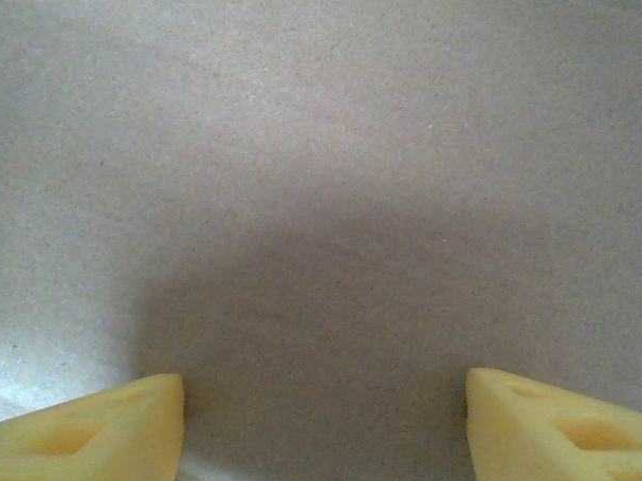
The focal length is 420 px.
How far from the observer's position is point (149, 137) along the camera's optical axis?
3.86 inches

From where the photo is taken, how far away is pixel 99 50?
99 mm

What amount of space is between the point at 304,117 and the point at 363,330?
0.167 feet

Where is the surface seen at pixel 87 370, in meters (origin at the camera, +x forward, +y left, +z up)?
(0.096, 0.055, -0.031)

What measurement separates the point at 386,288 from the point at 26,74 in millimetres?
100

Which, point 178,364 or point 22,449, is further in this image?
point 178,364

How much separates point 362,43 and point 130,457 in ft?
0.312

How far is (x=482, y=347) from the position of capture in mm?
95

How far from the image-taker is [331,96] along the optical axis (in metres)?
0.097

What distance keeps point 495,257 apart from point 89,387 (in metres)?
0.099

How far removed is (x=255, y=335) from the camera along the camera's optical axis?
9.6 cm

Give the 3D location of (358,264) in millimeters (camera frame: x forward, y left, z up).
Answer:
(96, -8, -6)

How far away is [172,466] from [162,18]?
10.1 cm

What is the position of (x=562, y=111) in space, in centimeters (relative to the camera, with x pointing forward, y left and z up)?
(9.6, -5.6, 3.0)

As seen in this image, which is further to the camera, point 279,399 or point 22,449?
point 279,399

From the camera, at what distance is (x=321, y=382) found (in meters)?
0.095

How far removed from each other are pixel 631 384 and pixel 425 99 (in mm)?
80

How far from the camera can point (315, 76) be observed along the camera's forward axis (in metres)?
0.098

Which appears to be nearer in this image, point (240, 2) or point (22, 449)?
point (22, 449)

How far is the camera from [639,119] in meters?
0.096

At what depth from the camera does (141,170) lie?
0.098 meters
